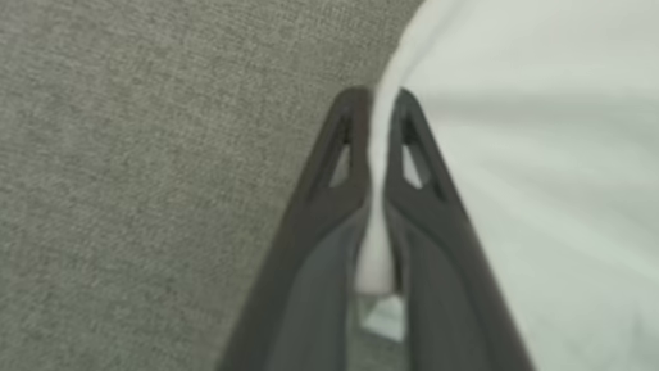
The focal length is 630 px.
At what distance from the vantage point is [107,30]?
0.462 ft

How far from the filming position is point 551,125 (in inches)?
5.30

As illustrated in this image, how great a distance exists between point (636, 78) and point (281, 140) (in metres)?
0.081

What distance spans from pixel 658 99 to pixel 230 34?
0.324 feet

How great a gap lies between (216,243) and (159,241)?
0.039 feet

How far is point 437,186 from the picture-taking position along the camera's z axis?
0.088m

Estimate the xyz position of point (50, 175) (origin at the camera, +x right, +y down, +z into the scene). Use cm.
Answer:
(-5.8, -0.2, 13.5)

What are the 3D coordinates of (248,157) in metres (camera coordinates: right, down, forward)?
(-0.018, -0.007, 0.144)

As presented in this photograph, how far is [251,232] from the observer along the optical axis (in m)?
0.143

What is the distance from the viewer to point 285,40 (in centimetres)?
14.9

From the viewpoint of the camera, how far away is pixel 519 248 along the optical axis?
0.136 meters

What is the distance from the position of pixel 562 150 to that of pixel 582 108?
0.010m

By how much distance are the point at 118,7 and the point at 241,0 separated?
28 mm

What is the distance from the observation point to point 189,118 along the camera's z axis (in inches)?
5.60

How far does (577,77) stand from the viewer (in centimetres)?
13.3

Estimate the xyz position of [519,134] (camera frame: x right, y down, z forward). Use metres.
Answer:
(0.041, -0.011, 0.134)

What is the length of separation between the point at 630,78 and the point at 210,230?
9.8cm

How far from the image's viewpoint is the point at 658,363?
0.147 metres
